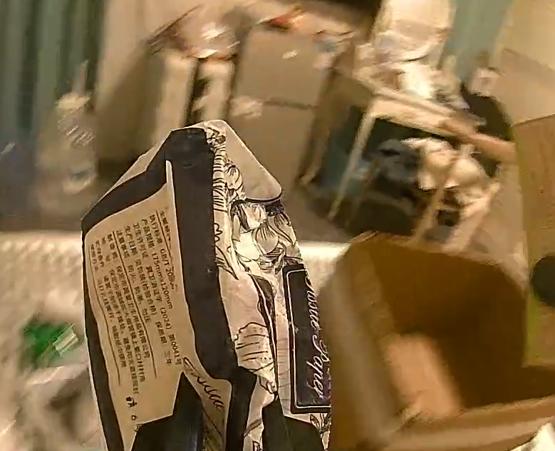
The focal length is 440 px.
Operator: Need the farther of the spot at pixel [58, 369] and the spot at pixel [149, 302] from the camera.
Robot: the spot at pixel [58, 369]
Operator: Say whether the spot at pixel [40, 449] is located less than 60 cm from the camera that shot this.
Robot: yep
Operator: For this image, is the spot at pixel [528, 31] less than 460 cm away from the camera?
Robot: yep
Operator: farther from camera: the spot at pixel [246, 6] or the spot at pixel [246, 190]?
Robot: the spot at pixel [246, 6]
